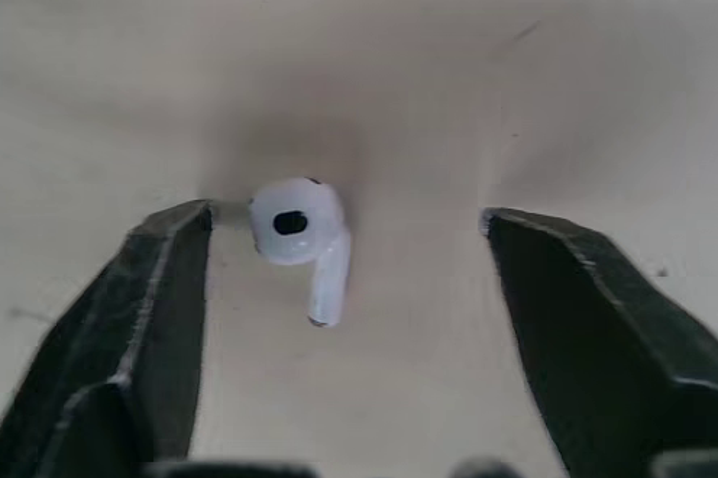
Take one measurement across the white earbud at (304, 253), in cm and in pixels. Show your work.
True span ≈ 1.5 cm
Edges: (273, 262), (349, 241)
Span in the image = √((349 - 273)² + (262 - 241)²) = 79 px
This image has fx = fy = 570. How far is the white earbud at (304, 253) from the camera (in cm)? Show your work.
Distance from the camera = focal length × true span / span in the image = 570 × 1.5 / 79 = 10.8 cm
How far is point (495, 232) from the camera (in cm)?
10.2
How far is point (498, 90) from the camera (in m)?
0.098
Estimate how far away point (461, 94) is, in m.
0.098
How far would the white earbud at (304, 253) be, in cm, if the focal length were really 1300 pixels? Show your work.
Distance from the camera = focal length × true span / span in the image = 1300 × 1.5 / 79 = 24.7 cm
